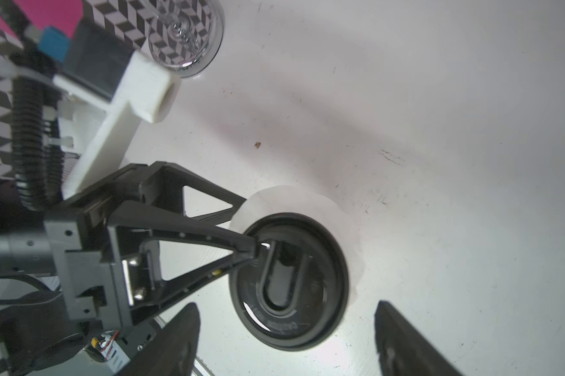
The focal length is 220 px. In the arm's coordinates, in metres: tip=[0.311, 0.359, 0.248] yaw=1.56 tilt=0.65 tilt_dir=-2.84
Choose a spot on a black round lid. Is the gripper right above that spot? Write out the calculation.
Black round lid: at (289, 280)
Spot straight below the gripper: (287, 279)
Error right in the picture ≈ 0.001 m
Error up in the picture ≈ -0.001 m
Picture right, in the arm's axes = (cos(yaw), sin(yaw)) = (cos(1.56), sin(1.56)) = (0.011, 1.000)
Picture up, in the arm's axes = (-sin(yaw), cos(yaw)) = (-1.000, 0.011)
Move = error right × picture right + error up × picture up = 0.001 × (0.011, 1.000) + (-0.001) × (-1.000, 0.011) = (0.001, 0.001) m
Goal = tip + move = (0.311, 0.359) + (0.001, 0.001) = (0.312, 0.360) m
Distance to move = √(0.001² + 0.001²) = 0.001 m
Lined up (within 0.02 m)? 0.001 < 0.02, so yes
